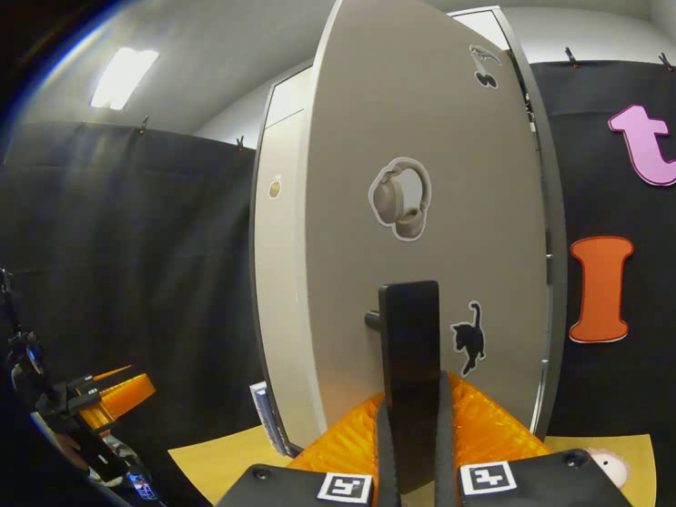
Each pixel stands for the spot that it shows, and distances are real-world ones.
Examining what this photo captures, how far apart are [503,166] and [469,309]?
0.12 m

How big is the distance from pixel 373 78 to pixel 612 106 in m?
0.48

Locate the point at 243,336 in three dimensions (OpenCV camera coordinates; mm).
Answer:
(-316, 289, 873)

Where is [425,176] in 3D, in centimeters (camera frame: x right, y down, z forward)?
(4.8, -5.1, 15.6)

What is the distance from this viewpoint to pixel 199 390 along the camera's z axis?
2.491ft

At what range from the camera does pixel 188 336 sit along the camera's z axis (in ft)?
2.60

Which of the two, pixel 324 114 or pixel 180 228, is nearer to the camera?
pixel 324 114

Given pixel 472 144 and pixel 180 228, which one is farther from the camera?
pixel 180 228

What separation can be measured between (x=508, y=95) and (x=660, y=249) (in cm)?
36.6

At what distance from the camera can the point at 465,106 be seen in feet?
0.54

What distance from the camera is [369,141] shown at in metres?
0.15

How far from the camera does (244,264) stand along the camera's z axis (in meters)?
0.90

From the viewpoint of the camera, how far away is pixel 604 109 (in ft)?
0.92

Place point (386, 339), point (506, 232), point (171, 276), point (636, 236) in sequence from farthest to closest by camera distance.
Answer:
point (171, 276)
point (636, 236)
point (506, 232)
point (386, 339)

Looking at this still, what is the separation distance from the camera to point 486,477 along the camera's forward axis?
51mm

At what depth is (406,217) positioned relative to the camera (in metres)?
0.15

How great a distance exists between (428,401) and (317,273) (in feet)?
0.29

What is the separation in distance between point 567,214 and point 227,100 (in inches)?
95.98

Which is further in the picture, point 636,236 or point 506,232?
point 636,236

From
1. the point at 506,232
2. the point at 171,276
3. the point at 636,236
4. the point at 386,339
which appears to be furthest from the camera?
the point at 171,276

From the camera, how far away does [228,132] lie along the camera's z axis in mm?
1905

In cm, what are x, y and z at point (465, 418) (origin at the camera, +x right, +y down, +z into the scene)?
(4.9, 7.9, 9.5)

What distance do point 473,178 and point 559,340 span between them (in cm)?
13.6
